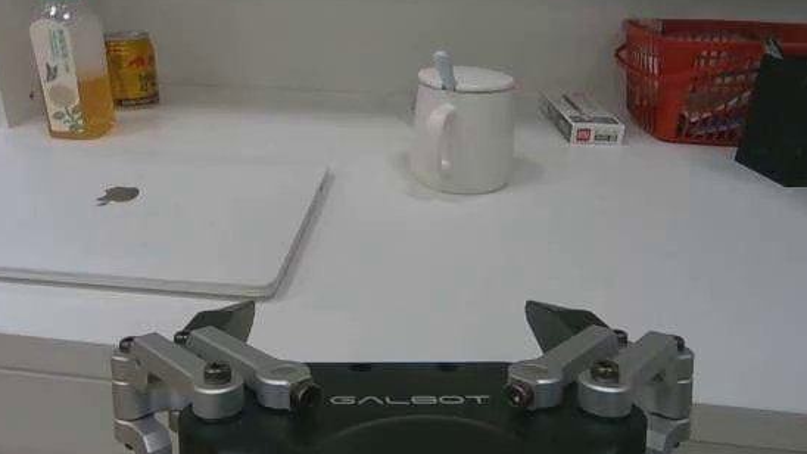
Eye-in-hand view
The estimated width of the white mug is 8.5 centimetres.
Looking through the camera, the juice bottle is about 57.6 centimetres away.
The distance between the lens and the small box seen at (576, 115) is 65.3 centimetres.
